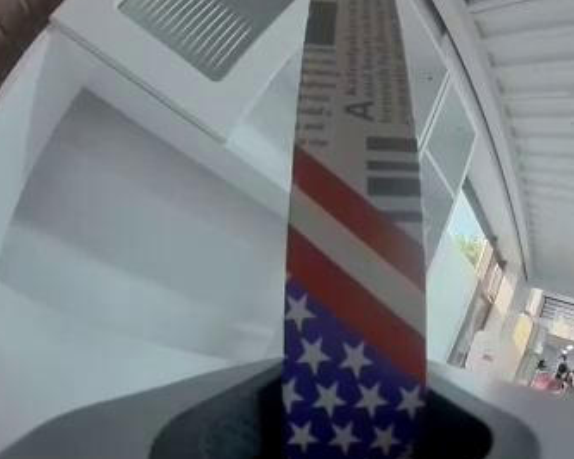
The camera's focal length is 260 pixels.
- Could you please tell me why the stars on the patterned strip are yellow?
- The stars on the strip are actually white, on a blue background.
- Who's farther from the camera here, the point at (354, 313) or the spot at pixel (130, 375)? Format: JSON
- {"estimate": "spot at pixel (130, 375)"}
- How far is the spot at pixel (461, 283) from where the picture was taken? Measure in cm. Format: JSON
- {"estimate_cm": 240.9}
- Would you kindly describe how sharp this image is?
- Rather soft and slightly blurry.
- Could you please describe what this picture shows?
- A tilted close-up shows a strip with stars, stripes and newspaper-style print between dark gripper parts, with white surfaces behind it and a bright opening to the right.
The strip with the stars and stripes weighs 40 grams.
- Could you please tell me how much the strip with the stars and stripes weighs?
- The strip weighs 40 grams.
